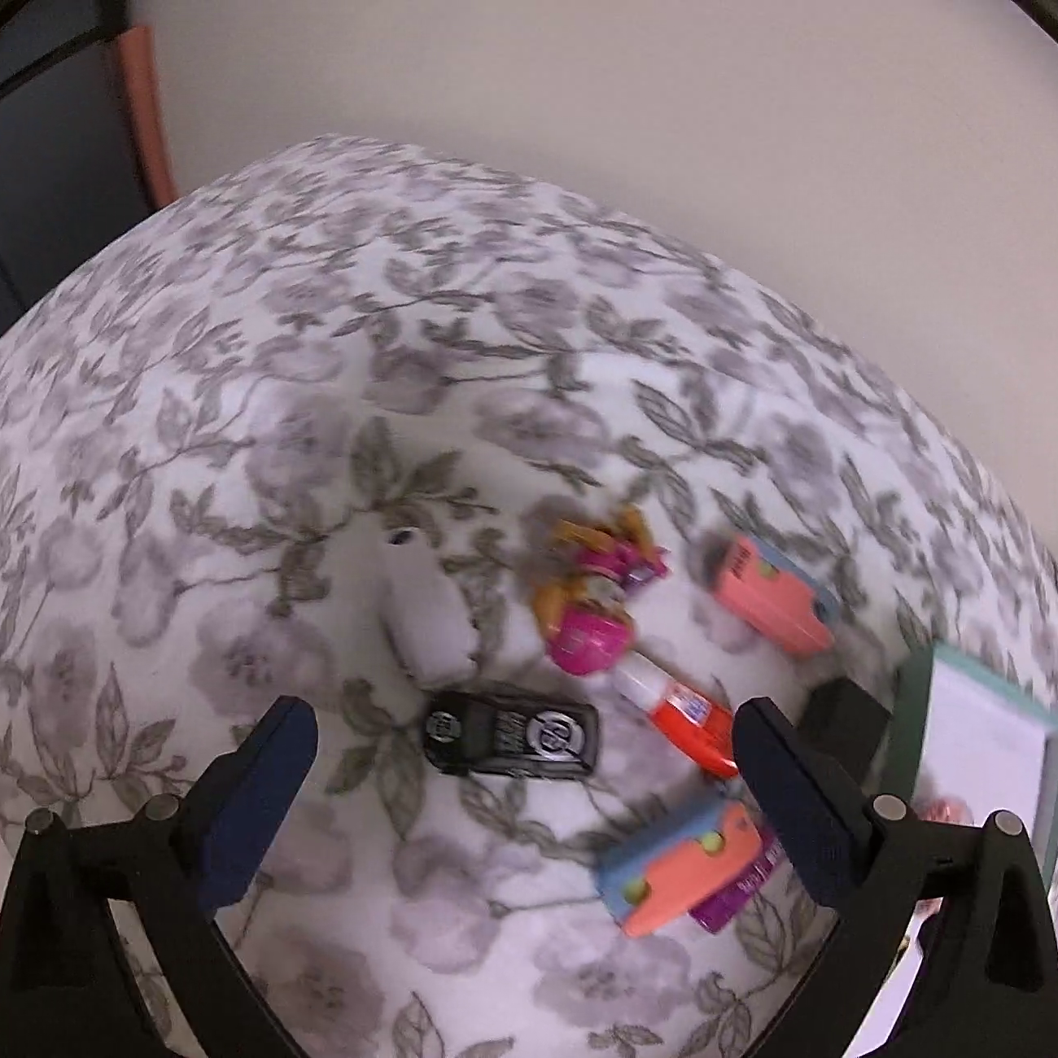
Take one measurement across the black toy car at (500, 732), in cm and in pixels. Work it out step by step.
Physical size ≈ 6.9 cm
Edge pixels: (421, 731), (599, 735)
Size in the image = √((599 - 421)² + (735 - 731)²) = 178 px
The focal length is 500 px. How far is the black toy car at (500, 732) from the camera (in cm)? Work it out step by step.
Distance from the camera = focal length · physical size / size in the image = 500 · 6.9 / 178 = 19.4 cm
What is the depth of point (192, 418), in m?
0.251
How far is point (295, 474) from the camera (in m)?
0.243
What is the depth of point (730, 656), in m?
0.226
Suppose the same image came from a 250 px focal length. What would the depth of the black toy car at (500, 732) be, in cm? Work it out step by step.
Distance from the camera = focal length · physical size / size in the image = 250 · 6.9 / 178 = 9.7 cm
